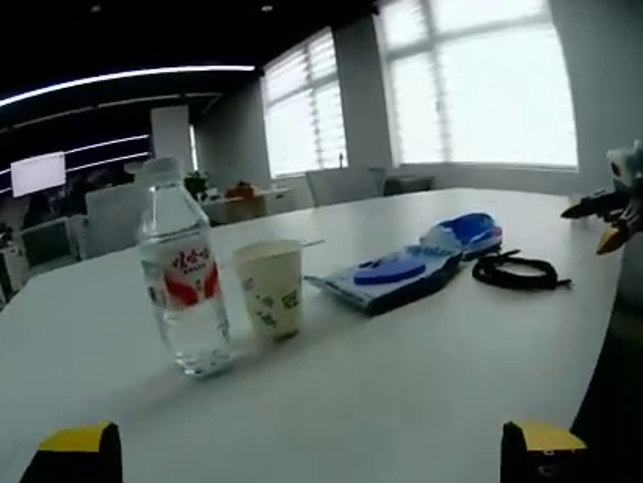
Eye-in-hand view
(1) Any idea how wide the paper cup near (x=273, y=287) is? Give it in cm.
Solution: 5.5 centimetres wide.
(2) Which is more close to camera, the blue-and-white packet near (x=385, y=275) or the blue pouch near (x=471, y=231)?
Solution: The blue-and-white packet, I think.
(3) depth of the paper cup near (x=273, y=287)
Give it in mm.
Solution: The paper cup near (x=273, y=287) sits about 294 millimetres away.
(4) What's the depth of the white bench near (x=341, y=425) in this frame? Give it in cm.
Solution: Maybe 19.4 centimetres.
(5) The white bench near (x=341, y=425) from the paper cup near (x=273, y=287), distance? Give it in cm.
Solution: Best guess: 14.1 centimetres.
